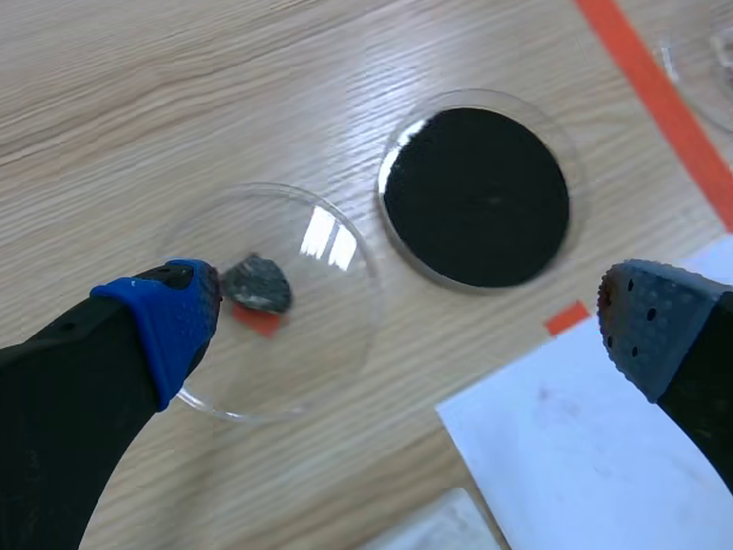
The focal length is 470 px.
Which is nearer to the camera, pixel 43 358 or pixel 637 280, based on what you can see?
pixel 43 358

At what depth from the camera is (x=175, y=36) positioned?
21.6 centimetres

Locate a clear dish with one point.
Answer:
(343, 350)

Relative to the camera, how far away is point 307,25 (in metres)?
0.223

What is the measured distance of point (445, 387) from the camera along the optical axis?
185mm

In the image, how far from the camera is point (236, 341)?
0.182 meters

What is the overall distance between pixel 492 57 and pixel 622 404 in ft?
0.553

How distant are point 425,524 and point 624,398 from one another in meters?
0.097

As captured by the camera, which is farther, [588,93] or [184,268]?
[588,93]

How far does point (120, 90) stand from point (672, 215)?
0.836 ft

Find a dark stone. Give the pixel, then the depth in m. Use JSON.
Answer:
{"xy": [261, 283], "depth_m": 0.176}

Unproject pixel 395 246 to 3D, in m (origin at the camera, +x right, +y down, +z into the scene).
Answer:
(0.012, -0.012, 0.198)

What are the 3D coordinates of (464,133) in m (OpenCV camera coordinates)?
(0.044, -0.064, 0.212)

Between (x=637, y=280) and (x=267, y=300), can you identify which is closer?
(x=637, y=280)

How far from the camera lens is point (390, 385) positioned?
18.4 centimetres

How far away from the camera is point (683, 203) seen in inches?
8.53

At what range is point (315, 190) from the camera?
0.663ft

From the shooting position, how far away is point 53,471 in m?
0.066

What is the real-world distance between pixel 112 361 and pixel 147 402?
15mm
